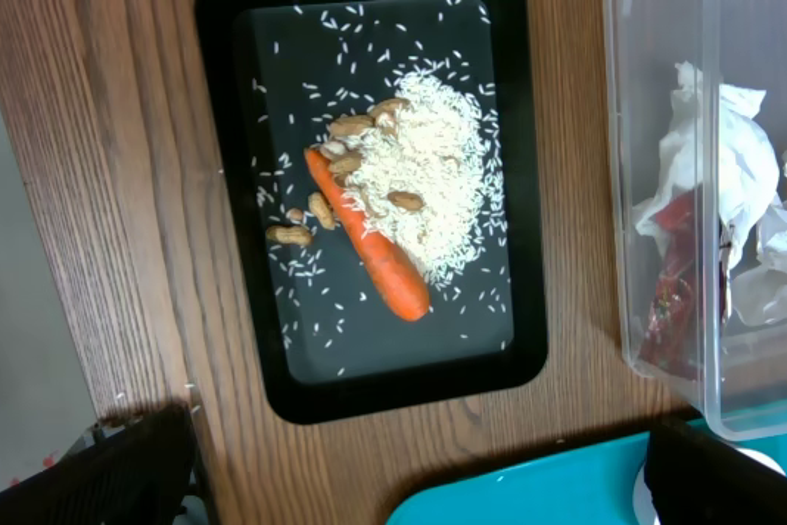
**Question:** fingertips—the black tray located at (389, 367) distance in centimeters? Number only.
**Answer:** 25.4

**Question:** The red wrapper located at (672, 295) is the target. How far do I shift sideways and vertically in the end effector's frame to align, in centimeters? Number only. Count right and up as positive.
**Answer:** 16.9, -8.7

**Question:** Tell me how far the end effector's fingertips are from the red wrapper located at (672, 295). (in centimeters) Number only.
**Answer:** 28.4

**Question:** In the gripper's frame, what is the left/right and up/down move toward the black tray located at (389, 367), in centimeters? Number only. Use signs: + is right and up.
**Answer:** -2.3, -14.5

